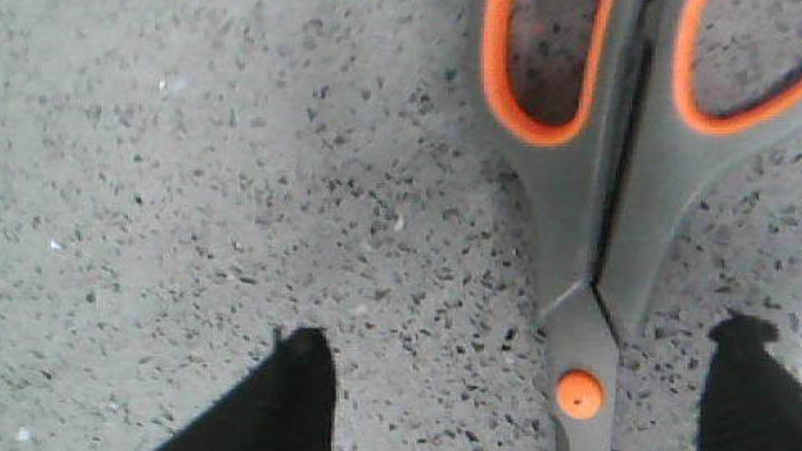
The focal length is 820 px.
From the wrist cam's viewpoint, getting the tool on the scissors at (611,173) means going up.
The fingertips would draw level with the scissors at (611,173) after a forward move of 5.8 centimetres.
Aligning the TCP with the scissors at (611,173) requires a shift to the right.
